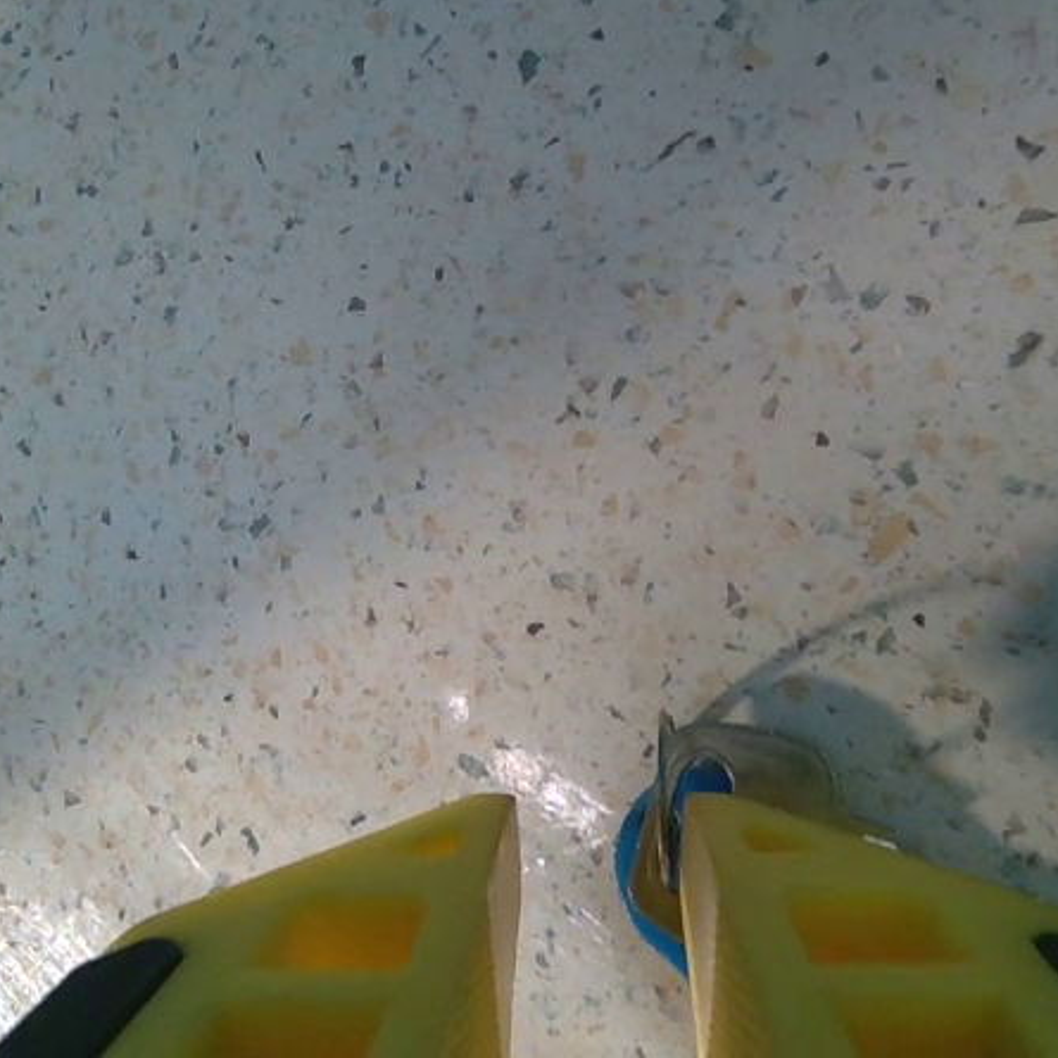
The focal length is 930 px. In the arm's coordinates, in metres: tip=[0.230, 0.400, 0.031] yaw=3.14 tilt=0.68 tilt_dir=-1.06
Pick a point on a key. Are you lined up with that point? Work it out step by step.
Key: at (650, 888)
Spot straight below the gripper: (651, 809)
Error right in the picture ≈ 0.000 m
Error up in the picture ≈ -0.009 m
Picture right, in the arm's axes = (cos(yaw), sin(yaw)) = (cos(3.14), sin(3.14)) = (-1.000, 0.002)
Picture up, in the arm's axes = (-sin(yaw), cos(yaw)) = (-0.002, -1.000)
Move = error right · picture right + error up · picture up = 0.000 · (-1.000, 0.002) + (-0.009) · (-0.002, -1.000) = (0.000, 0.009) m
New position = tip + move = (0.230, 0.400) + (0.000, 0.009) = (0.230, 0.409) m
Length of the move = √(0.000² + 0.009²) = 0.009 m
Lined up (within 0.02 m)? 0.009 < 0.02, so yes
